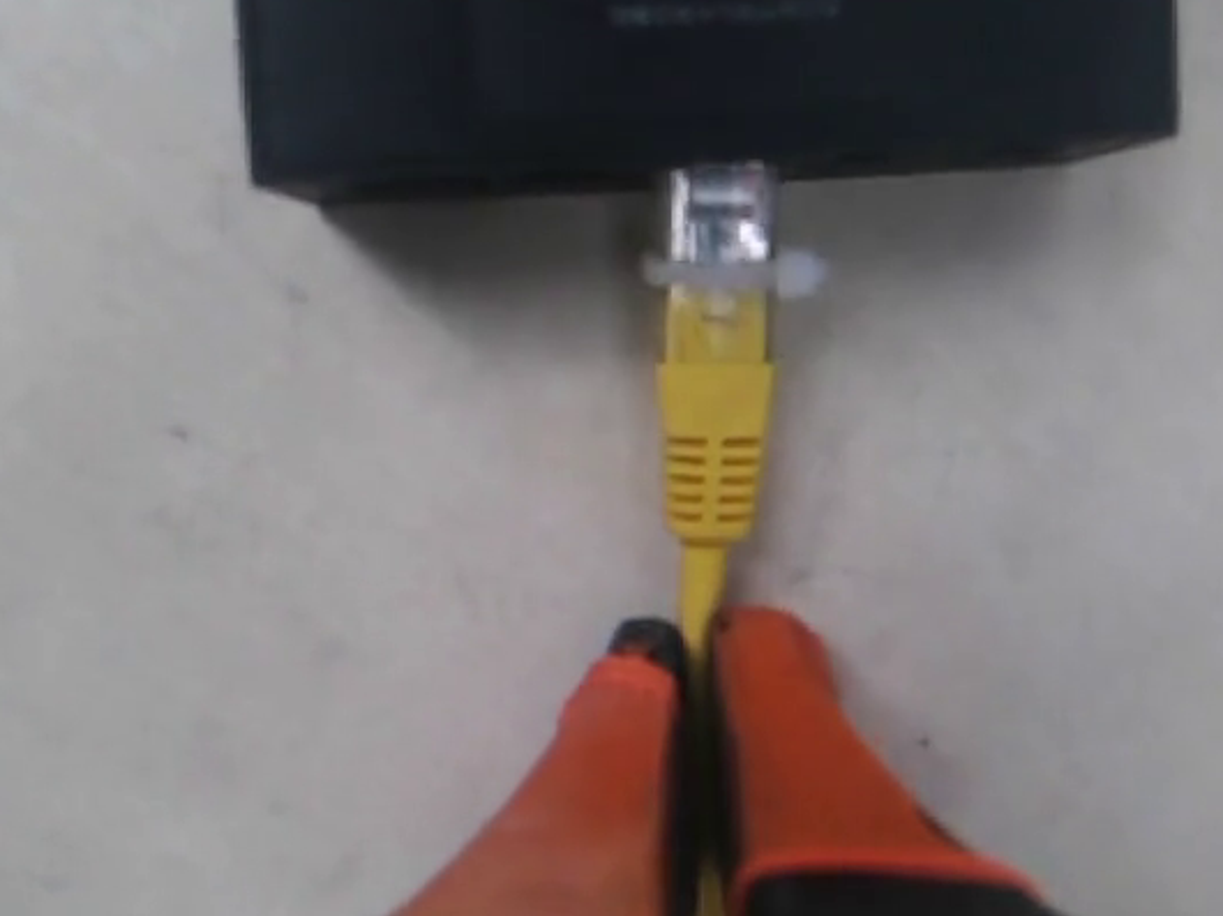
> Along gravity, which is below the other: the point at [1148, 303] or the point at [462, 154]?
The one that's lower is the point at [1148, 303].
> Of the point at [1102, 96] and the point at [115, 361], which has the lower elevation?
The one that's lower is the point at [115, 361].
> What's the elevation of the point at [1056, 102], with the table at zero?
Relative to the table, the height of the point at [1056, 102] is 0.9 inches.
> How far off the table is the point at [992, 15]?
Measured up from the table, the point at [992, 15] is at 1.0 inches.
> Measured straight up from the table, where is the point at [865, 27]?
The point at [865, 27] is 1.0 inches above the table.
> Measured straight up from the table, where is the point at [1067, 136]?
The point at [1067, 136] is 0.9 inches above the table.
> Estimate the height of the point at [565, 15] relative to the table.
Relative to the table, the height of the point at [565, 15] is 1.0 inches.
